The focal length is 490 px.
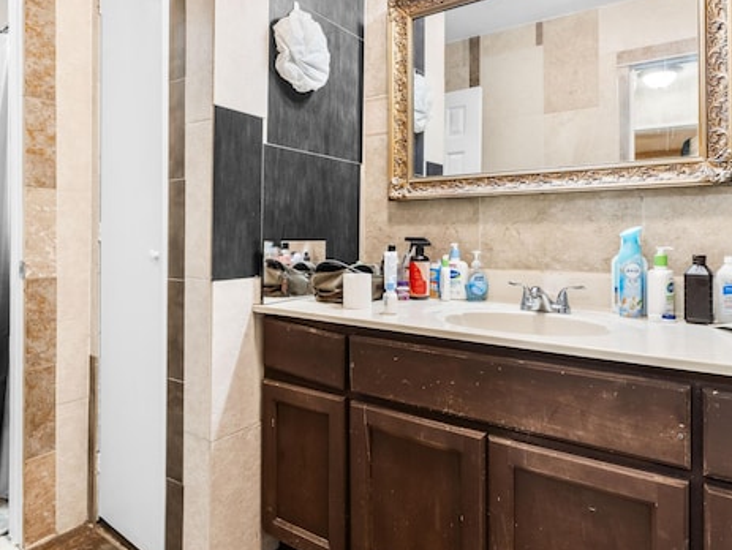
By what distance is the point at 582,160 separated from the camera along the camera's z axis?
57.9 inches

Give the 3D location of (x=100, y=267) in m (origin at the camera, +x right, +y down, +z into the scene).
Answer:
(-0.95, -0.03, 1.82)

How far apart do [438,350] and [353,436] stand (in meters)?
0.37

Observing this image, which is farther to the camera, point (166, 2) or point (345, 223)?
point (345, 223)

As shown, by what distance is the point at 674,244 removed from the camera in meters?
1.35

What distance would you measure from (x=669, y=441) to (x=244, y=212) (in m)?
1.21

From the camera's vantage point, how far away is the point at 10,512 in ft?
5.97

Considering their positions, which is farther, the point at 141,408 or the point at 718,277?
the point at 141,408

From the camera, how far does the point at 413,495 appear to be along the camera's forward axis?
4.14ft

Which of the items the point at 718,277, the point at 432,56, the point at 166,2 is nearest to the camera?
the point at 718,277

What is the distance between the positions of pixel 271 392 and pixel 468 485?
67cm

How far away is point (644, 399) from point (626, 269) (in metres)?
0.54

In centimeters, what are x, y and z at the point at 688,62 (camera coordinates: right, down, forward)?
(90, -60, 128)

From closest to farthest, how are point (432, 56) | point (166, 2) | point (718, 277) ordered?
1. point (718, 277)
2. point (166, 2)
3. point (432, 56)

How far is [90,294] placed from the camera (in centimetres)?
187

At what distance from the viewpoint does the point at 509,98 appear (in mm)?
1594

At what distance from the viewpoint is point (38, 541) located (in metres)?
1.81

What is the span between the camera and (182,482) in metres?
1.55

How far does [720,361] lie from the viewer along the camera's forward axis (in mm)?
834

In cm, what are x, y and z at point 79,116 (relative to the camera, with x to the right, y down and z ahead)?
(-104, -58, 180)

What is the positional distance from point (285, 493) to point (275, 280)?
0.64 m

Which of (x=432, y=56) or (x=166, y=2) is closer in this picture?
(x=166, y=2)

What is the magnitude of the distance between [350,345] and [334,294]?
0.26 metres
